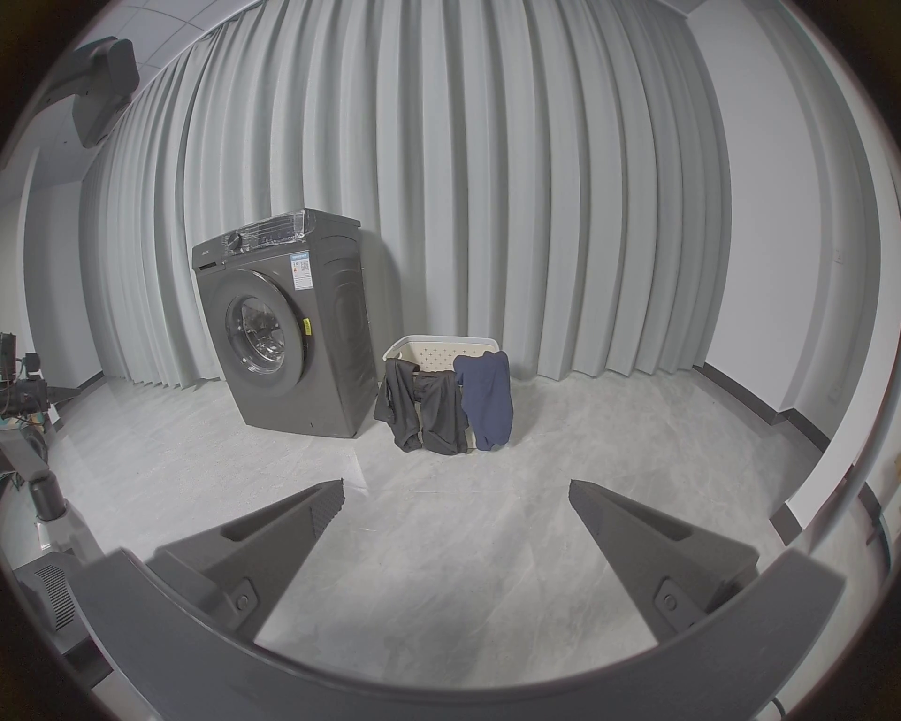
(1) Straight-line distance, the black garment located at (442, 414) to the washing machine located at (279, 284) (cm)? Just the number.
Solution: 67.2
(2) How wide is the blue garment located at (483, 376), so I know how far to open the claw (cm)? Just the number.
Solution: 15.2
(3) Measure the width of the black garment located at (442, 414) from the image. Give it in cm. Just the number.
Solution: 13.5
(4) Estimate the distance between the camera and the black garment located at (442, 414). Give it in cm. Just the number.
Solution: 77.3
